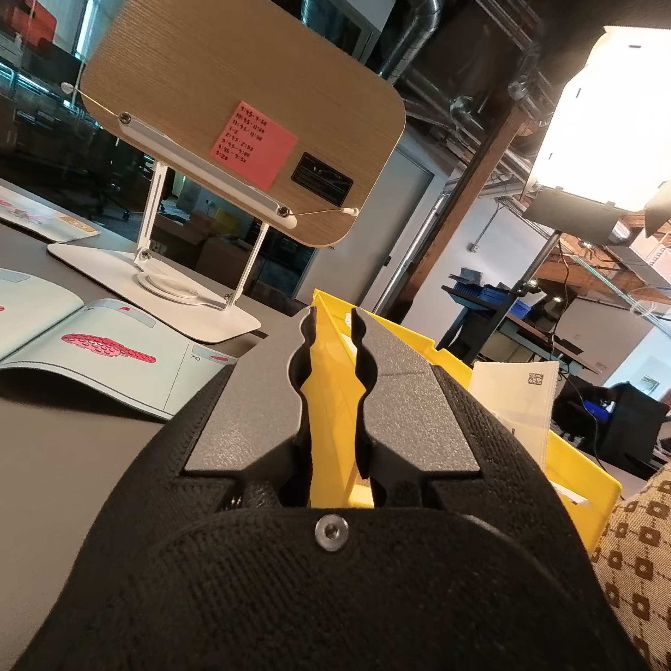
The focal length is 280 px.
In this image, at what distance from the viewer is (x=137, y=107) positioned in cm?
32.2

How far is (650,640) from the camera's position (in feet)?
0.60

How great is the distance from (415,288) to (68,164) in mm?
4104

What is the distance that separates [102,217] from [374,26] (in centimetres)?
304.5

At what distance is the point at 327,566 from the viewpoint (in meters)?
0.05

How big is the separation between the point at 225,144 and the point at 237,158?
0.067 feet

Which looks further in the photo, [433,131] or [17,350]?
[433,131]

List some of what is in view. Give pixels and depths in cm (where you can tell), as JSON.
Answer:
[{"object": "wooden stand", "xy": [234, 106], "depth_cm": 33.9}, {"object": "yellow bin", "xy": [417, 348]}, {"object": "open booklet", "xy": [106, 348], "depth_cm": 20.4}, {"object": "grey table", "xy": [69, 473], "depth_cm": 13.8}]

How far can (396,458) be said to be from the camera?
0.218ft

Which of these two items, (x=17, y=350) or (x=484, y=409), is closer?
(x=484, y=409)

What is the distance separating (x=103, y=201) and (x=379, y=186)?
330.7 cm

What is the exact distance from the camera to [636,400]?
152.1cm

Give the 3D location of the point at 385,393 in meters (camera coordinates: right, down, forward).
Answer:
(0.015, 0.017, 0.084)

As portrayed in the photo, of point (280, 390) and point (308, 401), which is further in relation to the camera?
point (308, 401)

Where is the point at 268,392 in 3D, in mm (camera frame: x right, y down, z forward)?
(-20, 17, 85)

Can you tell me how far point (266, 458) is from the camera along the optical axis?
6.7 cm

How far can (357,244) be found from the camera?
158.56 inches

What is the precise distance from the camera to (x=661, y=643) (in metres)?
0.18
